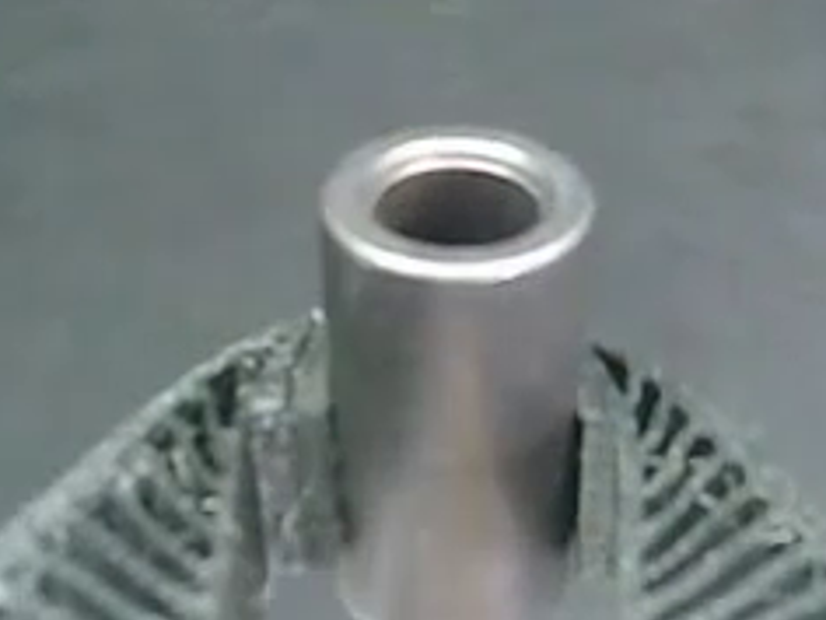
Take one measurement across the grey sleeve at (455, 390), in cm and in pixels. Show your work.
True span ≈ 1.8 cm
Edge pixels: (330, 390), (575, 390)
Span in pixels = 575 - 330 = 245 px
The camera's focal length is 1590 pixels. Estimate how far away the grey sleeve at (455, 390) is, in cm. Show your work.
Distance = focal length * true span / span in pixels = 1590 * 1.8 / 245 = 11.7 cm
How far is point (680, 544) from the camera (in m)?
0.103
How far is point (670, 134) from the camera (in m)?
0.241
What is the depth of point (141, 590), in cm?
9.6
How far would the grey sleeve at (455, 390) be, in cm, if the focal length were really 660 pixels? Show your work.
Distance = focal length * true span / span in pixels = 660 * 1.8 / 245 = 4.8 cm
